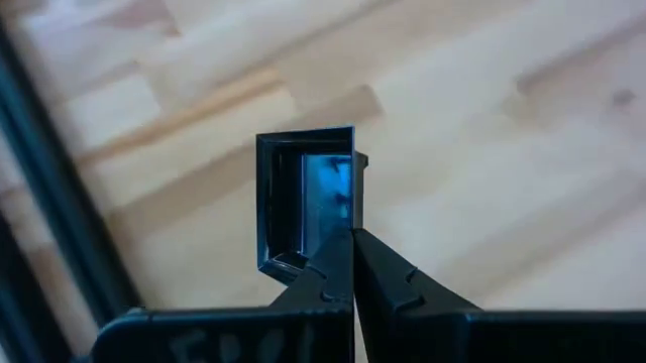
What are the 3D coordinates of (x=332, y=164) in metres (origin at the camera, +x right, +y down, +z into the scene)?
(0.003, -0.008, 0.134)

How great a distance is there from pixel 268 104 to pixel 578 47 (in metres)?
0.227

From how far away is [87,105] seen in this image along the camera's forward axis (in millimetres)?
220

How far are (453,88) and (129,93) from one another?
22.5 cm

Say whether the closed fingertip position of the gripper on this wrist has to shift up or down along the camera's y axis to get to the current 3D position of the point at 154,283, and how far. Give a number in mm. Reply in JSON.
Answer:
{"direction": "down", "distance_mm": 48}

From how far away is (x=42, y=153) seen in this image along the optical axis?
0.672 feet

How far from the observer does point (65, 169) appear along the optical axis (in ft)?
0.695

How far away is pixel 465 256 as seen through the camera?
226mm

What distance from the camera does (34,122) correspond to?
0.208 m

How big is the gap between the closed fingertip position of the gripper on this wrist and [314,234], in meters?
0.031

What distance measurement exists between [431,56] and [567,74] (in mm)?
100

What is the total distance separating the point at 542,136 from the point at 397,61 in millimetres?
117

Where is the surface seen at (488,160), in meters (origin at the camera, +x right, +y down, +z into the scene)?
(0.114, -0.017, 0.229)

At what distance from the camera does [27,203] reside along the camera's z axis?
0.208 metres

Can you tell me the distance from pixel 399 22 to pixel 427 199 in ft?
0.414

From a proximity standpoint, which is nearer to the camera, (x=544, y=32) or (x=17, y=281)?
(x=17, y=281)

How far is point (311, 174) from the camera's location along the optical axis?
13.9 centimetres

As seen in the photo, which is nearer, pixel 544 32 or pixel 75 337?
pixel 75 337

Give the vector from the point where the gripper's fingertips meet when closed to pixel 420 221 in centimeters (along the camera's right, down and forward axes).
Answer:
(5.5, 0.6, 11.6)

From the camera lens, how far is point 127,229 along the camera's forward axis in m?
0.219

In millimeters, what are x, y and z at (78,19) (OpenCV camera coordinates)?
(-170, -113, 222)

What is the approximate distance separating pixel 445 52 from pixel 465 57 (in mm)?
15

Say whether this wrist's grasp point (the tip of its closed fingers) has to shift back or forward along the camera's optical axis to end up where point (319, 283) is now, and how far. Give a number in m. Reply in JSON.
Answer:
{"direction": "back", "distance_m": 0.042}

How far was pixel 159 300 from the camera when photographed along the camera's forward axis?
21.8cm
